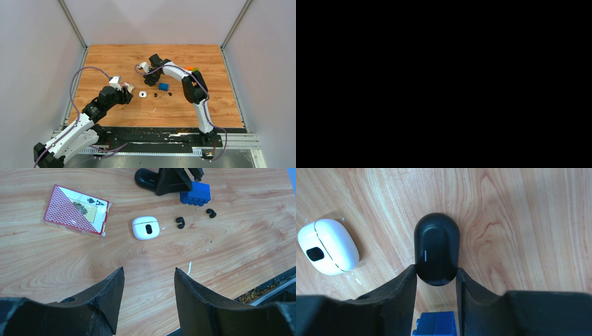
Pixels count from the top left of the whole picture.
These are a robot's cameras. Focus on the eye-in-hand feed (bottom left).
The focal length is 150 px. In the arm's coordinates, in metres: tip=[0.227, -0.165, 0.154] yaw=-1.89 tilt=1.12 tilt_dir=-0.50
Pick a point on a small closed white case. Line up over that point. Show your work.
Small closed white case: at (146, 228)
Where the gripper would land: (121, 276)
Offset right in the image ≈ 0.038 m
Offset up in the image ≈ 0.090 m
Image right, in the arm's axes = (cos(yaw), sin(yaw)) = (cos(-1.89), sin(-1.89)) = (-0.314, -0.949)
Image up, in the arm's axes = (-sin(yaw), cos(yaw)) = (0.949, -0.314)
Move = offset right × image right + offset up × image up = 0.038 × (-0.314, -0.949) + 0.090 × (0.949, -0.314) = (0.073, -0.064) m
New position = tip + move = (0.227, -0.165) + (0.073, -0.064) = (0.300, -0.229) m
Distance to move = √(0.073² + (-0.064)²) = 0.097 m
Lined up before the move (within 0.02 m)? 0.097 ≥ 0.02, so no
